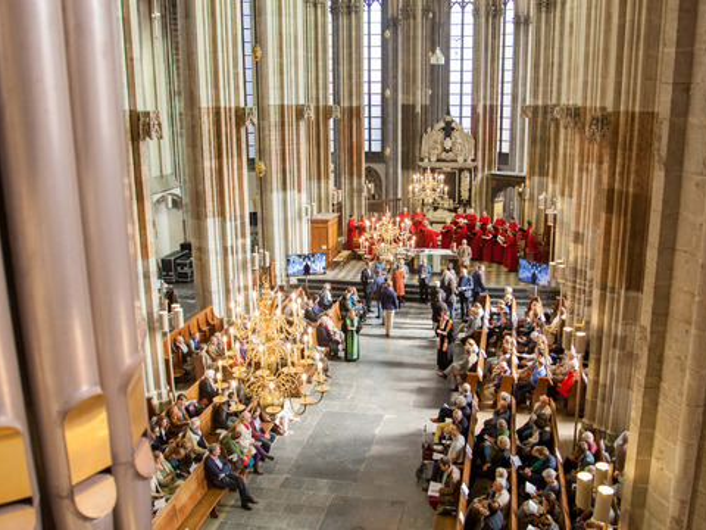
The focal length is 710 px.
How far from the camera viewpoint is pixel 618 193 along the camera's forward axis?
11.8 m

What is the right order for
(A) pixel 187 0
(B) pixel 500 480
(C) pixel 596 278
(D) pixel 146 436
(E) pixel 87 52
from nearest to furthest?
(E) pixel 87 52, (D) pixel 146 436, (B) pixel 500 480, (C) pixel 596 278, (A) pixel 187 0

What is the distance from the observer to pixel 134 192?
47.4 ft

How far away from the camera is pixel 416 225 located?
28062 millimetres

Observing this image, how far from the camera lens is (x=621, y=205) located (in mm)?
11786

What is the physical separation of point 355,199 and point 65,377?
96.1 ft

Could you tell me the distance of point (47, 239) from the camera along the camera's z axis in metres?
3.32

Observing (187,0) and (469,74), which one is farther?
(469,74)

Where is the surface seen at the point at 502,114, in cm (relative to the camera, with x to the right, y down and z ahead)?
(740, -747, 3480)

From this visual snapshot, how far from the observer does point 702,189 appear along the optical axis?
5411 mm

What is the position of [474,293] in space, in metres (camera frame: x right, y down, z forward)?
(3.65, 0.86, 21.12)

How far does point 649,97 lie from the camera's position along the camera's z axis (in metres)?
10.8

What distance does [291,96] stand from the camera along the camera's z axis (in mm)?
23711

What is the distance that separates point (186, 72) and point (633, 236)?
39.3 feet

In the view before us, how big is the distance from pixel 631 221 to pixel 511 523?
197 inches

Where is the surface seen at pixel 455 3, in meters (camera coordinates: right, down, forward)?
(5.15, -13.13, 35.40)

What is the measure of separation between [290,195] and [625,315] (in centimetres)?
1505

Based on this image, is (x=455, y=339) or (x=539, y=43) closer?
(x=455, y=339)

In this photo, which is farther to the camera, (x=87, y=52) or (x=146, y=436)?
(x=146, y=436)

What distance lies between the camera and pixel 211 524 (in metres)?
11.2

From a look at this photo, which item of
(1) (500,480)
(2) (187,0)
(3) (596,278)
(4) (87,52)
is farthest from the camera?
(2) (187,0)

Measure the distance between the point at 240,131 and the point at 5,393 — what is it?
54.9 feet

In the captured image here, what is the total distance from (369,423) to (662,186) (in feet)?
32.1
